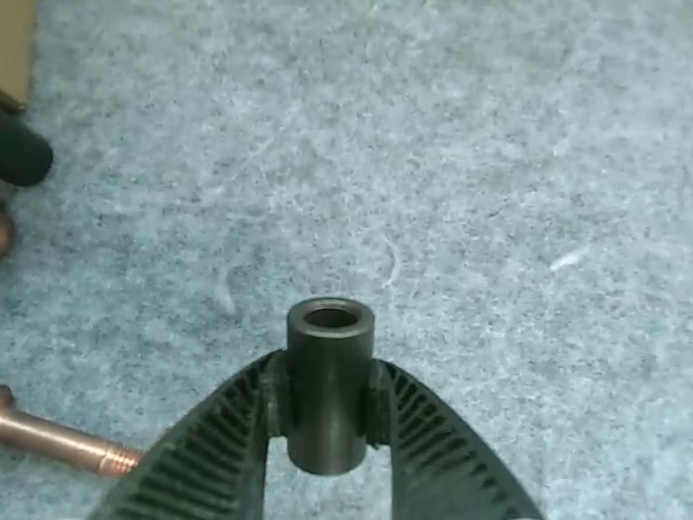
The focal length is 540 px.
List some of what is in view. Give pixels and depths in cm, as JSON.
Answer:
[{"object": "black sleeve", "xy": [328, 381], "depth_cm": 11.1}]

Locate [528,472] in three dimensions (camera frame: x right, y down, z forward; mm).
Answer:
(55, 64, 162)

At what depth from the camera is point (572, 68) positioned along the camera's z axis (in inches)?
7.02

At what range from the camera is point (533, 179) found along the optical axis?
0.570ft

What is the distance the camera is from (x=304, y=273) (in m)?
0.17

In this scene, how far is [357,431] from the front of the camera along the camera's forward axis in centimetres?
11.7

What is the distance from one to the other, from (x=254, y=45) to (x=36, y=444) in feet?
0.45

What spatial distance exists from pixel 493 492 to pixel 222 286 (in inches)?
4.35

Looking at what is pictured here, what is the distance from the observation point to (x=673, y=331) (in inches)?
6.58

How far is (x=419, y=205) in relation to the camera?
0.568ft

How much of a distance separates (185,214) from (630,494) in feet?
0.53

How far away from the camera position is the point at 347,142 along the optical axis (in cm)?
17.6

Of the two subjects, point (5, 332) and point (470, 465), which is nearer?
point (470, 465)

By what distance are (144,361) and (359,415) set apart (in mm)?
83

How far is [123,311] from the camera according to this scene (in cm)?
17.1

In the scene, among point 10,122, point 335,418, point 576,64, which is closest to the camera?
point 335,418

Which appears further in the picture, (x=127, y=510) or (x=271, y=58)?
(x=271, y=58)

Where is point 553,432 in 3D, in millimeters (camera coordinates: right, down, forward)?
(63, 52, 164)
